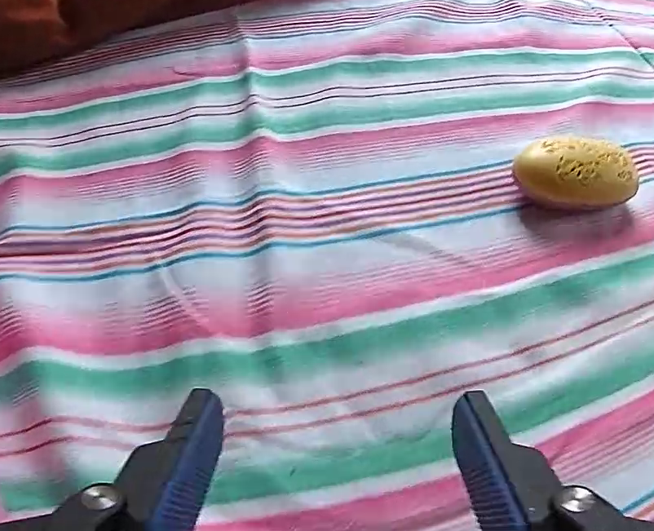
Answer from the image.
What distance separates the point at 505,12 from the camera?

around 35.8 cm

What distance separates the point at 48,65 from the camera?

around 30.9 cm

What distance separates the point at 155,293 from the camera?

around 20.5 cm

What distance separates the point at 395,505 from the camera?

around 15.7 cm

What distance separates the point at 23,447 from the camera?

around 15.8 cm

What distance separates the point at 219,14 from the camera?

around 34.6 cm

